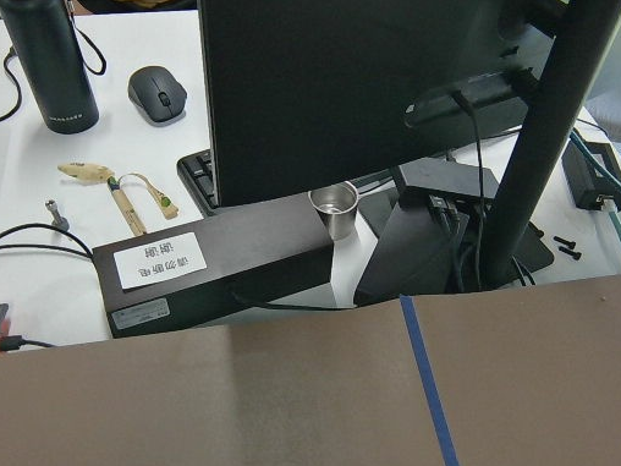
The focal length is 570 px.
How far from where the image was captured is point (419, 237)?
2.021ft

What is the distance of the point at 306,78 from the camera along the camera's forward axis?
1.392ft

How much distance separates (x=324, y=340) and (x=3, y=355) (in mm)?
251

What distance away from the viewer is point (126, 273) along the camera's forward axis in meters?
0.539

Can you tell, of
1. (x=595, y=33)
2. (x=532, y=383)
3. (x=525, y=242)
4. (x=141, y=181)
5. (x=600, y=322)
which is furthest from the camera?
(x=141, y=181)

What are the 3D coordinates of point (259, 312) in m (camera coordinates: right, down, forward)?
(-0.053, 0.084, 0.593)

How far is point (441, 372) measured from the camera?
44.3cm

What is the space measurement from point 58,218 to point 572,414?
558mm

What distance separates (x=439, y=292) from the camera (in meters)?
0.579

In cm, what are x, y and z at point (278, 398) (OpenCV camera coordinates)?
(-2.5, 12.6, 42.7)

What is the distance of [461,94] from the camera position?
0.509m

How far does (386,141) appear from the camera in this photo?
51.7 centimetres

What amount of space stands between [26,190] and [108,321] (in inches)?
10.31

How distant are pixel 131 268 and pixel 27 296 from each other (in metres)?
0.141

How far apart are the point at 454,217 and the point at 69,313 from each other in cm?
42.4

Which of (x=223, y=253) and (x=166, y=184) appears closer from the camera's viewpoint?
(x=223, y=253)

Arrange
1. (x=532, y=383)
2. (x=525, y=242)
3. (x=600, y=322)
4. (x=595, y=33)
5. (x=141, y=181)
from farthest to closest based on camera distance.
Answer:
(x=141, y=181) > (x=525, y=242) > (x=600, y=322) > (x=532, y=383) > (x=595, y=33)

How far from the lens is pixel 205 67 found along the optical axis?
0.391 metres

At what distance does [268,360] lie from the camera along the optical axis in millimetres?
447

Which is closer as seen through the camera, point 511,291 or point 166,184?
point 511,291

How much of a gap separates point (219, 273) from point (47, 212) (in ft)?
0.870

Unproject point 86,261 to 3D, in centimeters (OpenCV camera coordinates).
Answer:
(-24.8, 3.1, 63.1)

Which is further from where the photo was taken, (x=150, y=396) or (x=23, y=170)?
(x=23, y=170)
